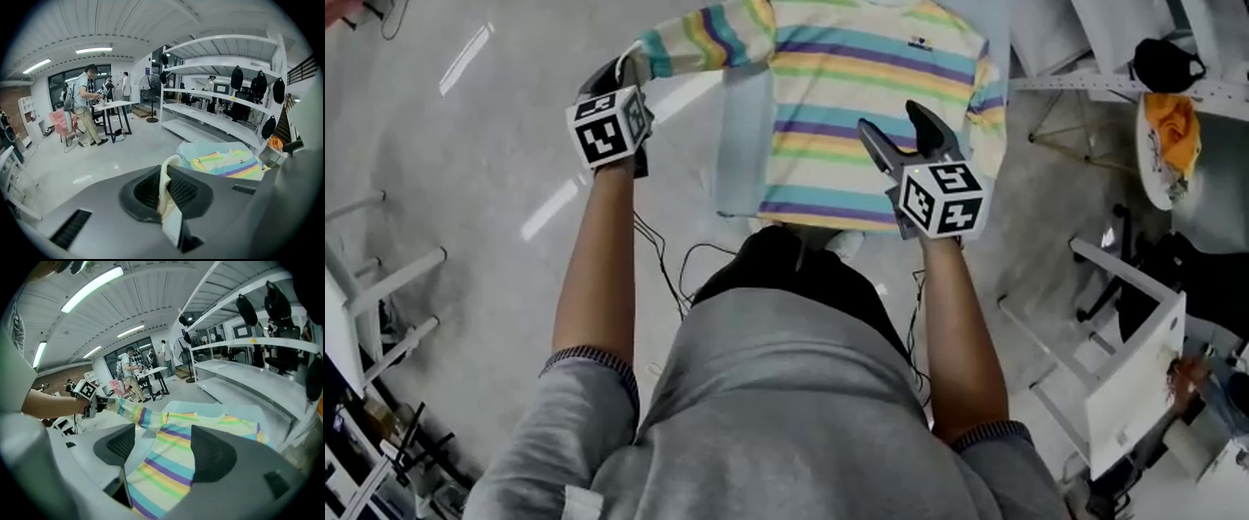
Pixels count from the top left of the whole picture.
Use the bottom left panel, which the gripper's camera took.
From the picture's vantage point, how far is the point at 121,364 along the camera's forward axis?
1725 mm

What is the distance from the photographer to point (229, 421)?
273 millimetres

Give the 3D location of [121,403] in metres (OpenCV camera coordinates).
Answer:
(-0.217, 0.082, 0.373)

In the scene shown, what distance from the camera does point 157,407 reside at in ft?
5.686

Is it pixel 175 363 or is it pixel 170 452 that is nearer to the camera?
pixel 170 452

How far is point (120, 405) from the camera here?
36.9 cm

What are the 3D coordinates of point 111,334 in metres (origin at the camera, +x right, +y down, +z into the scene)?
(-2.277, -2.408, 2.607)

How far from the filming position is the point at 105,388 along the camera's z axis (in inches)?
177.70

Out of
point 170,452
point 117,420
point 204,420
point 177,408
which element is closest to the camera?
point 170,452

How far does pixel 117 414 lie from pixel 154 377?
265.0 cm

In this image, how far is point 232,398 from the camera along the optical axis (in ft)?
3.146

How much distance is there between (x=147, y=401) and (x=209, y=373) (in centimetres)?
202.1

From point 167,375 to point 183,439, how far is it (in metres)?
3.635

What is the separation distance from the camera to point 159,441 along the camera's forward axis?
31.0 cm

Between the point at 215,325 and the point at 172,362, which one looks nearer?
the point at 215,325

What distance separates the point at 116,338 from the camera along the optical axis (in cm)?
336.6

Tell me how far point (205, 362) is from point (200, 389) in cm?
68.5
